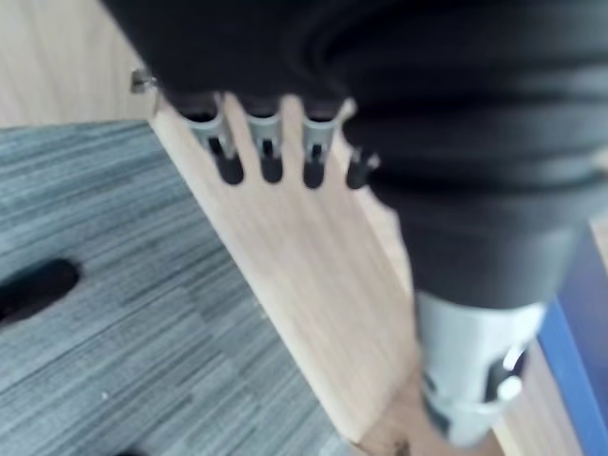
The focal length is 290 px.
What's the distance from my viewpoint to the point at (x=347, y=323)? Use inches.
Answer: About 26.6 inches.
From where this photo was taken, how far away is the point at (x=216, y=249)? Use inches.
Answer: Estimated at 24.0 inches.
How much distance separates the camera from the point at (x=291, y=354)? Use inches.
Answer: It's about 26.0 inches away.
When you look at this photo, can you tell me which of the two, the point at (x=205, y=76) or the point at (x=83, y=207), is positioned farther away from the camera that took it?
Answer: The more distant is the point at (x=83, y=207).
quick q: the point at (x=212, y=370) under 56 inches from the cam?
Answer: yes
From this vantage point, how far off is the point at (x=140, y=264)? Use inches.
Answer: Close to 20.9 inches.
